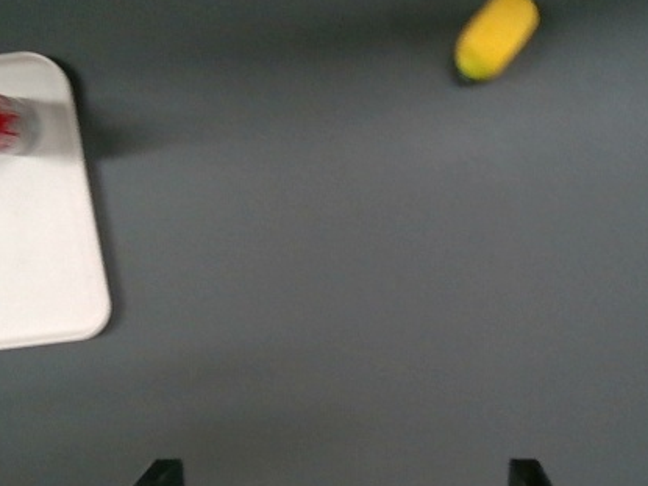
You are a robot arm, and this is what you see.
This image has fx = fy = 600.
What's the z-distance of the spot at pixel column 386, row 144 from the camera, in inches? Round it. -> 22
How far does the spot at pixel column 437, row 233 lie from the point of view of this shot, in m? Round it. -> 0.57
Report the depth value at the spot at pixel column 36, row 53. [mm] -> 575
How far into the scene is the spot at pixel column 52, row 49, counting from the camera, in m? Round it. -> 0.58
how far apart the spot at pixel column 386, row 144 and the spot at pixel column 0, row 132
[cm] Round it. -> 33
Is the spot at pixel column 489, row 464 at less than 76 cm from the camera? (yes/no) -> yes
